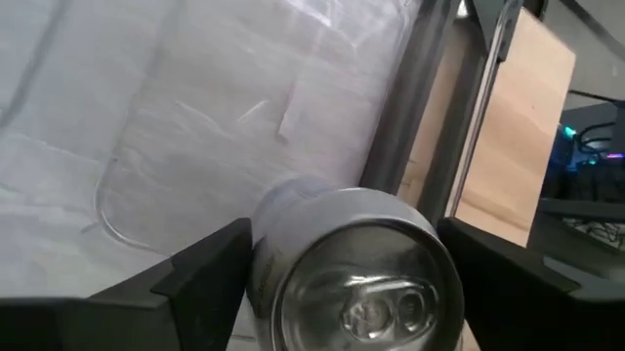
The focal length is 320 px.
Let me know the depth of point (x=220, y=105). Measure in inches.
7.9

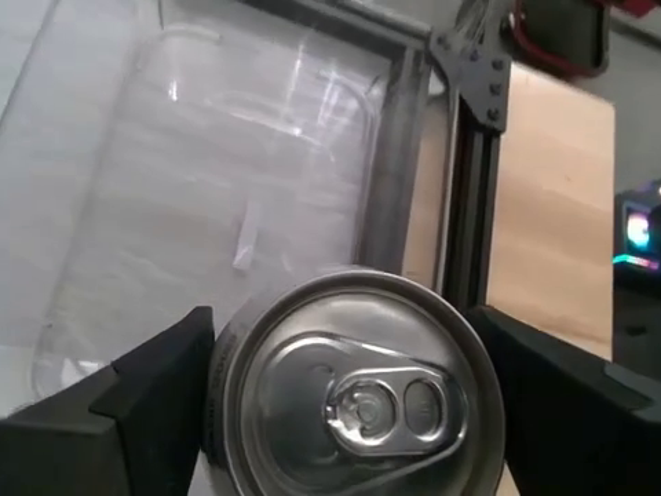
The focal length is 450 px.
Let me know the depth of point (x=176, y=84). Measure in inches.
10.4

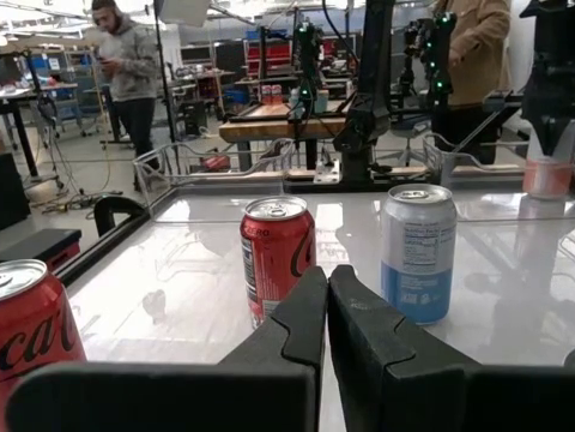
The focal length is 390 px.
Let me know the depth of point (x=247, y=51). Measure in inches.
163.6

